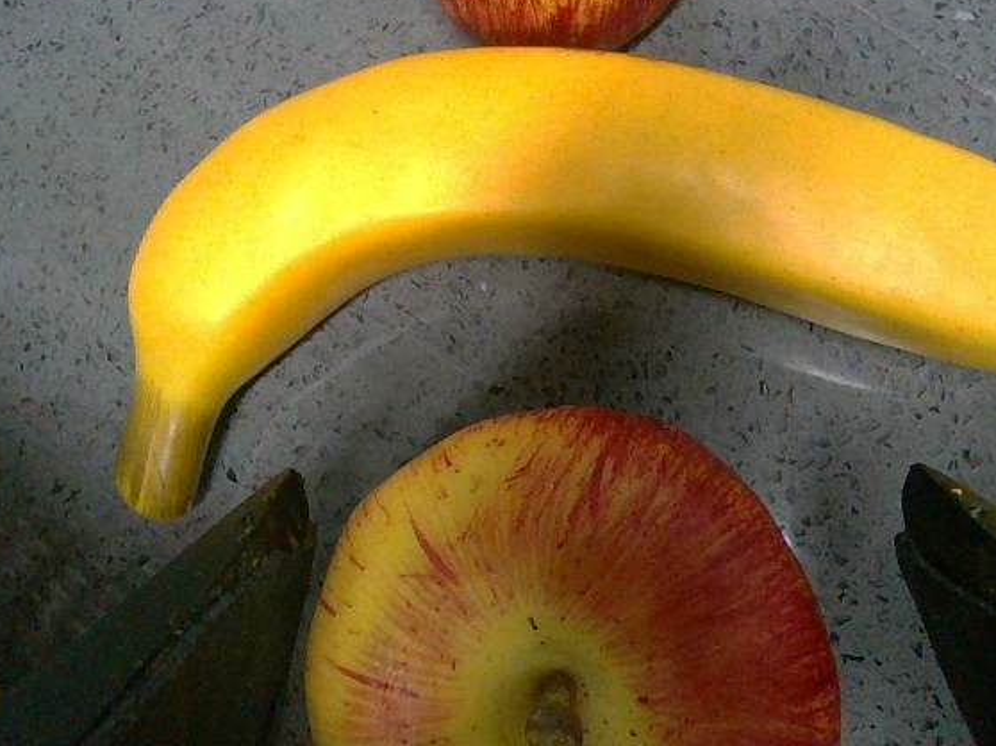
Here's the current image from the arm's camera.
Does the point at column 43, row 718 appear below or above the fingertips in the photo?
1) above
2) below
2
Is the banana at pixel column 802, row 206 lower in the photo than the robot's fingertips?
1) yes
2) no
2
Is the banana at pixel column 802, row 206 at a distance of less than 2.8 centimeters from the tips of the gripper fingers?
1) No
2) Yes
1
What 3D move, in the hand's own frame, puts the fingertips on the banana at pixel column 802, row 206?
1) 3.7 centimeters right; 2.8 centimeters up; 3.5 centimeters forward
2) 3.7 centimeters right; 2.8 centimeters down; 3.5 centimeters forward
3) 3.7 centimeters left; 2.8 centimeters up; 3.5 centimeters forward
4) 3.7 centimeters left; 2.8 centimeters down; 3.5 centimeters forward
1
